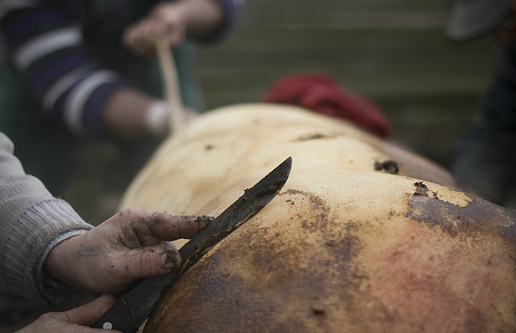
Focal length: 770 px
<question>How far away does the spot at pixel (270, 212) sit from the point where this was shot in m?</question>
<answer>0.79 m</answer>
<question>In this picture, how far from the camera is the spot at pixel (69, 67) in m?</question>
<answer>1.61 m</answer>
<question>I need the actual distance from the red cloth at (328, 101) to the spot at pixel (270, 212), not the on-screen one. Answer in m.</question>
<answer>0.62 m</answer>
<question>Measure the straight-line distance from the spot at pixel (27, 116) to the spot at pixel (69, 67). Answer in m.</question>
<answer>0.20 m</answer>
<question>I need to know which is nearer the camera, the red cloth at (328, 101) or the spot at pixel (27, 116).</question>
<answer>the red cloth at (328, 101)</answer>
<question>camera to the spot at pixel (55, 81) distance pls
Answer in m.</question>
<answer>1.61 m</answer>
